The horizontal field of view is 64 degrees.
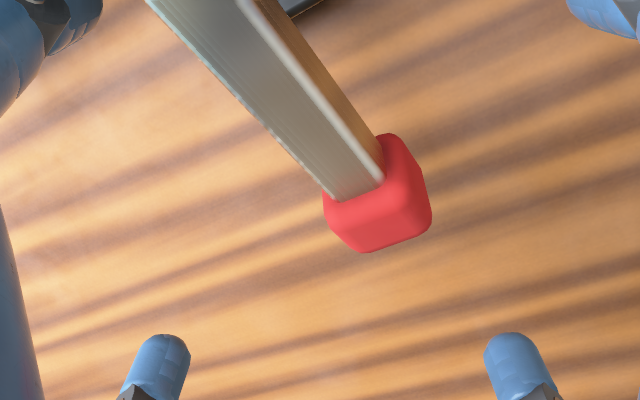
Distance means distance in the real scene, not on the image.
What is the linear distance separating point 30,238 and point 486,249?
29.4 cm

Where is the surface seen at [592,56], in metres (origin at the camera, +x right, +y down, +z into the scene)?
(0.123, -0.065, 0.228)

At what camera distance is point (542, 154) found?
25.1 cm

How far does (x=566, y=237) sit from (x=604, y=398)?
0.378 ft

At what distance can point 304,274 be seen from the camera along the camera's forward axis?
0.311 m

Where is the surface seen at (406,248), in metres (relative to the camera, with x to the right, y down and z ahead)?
(0.049, 0.028, 0.289)

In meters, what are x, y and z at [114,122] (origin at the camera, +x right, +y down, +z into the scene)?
(-0.118, -0.044, 0.291)

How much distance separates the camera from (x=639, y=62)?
0.741 ft

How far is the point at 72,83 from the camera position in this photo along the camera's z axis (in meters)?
0.286

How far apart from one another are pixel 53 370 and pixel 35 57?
369 mm

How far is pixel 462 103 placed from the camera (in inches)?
9.78

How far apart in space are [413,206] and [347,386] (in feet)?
0.679

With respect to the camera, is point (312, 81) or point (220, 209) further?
point (220, 209)

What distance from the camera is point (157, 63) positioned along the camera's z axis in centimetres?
27.1

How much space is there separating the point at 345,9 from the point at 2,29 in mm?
174

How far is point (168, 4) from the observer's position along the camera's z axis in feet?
0.388

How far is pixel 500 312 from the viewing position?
0.967ft

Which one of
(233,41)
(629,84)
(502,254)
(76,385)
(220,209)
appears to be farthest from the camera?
(76,385)

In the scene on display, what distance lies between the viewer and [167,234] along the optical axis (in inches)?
12.52

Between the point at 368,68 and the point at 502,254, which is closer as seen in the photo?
the point at 368,68

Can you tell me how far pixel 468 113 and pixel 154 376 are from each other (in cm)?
18.4

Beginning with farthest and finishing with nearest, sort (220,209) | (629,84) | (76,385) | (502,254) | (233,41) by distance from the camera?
(76,385), (220,209), (502,254), (629,84), (233,41)

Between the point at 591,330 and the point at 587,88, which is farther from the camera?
the point at 591,330
